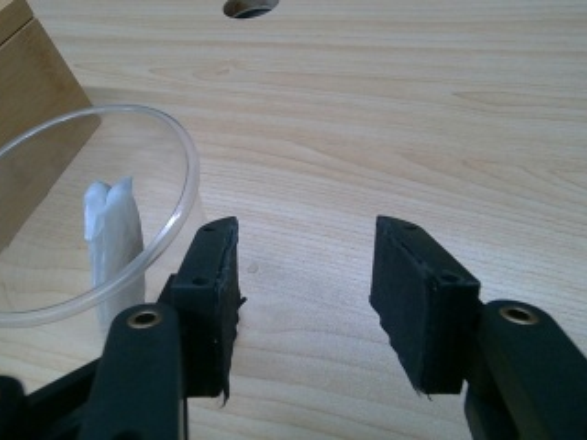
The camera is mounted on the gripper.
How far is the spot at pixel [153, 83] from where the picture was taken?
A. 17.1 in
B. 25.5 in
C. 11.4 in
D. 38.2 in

C.

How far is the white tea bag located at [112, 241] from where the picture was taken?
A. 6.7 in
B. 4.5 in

B.

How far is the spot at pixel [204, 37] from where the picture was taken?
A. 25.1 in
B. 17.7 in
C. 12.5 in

C.

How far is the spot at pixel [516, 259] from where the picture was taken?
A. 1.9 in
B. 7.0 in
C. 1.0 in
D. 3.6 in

B.

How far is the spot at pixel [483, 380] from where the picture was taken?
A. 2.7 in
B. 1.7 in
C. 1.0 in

A.

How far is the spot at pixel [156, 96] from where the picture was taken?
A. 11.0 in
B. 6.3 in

A.

